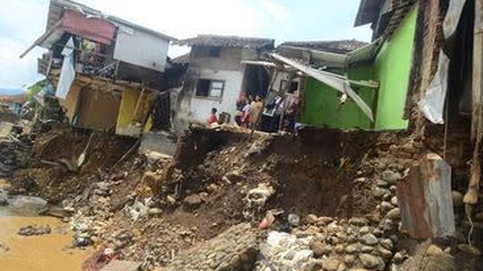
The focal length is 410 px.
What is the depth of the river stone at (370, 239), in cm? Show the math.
Edges: (360, 239), (378, 239)
Actual size ≈ 26.1 cm
Size in the image = 378 - 360 = 18 px
Distance = focal length · actual size / size in the image = 410 · 26.1 / 18 = 594.5 cm
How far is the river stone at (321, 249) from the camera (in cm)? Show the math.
Edges: (309, 245), (329, 253)
Actual size ≈ 33.1 cm
Size in the image = √((329 - 309)² + (253 - 245)²) = 22 px
Distance = focal length · actual size / size in the image = 410 · 33.1 / 22 = 616.9 cm
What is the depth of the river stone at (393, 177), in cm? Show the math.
Edges: (381, 176), (401, 176)
Actual size ≈ 31.6 cm
Size in the image = 401 - 381 = 20 px
Distance = focal length · actual size / size in the image = 410 · 31.6 / 20 = 647.8 cm
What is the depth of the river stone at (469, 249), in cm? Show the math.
Edges: (457, 245), (481, 254)
Actual size ≈ 30.3 cm
Size in the image = √((481 - 457)² + (254 - 245)²) = 26 px
Distance = focal length · actual size / size in the image = 410 · 30.3 / 26 = 477.8 cm
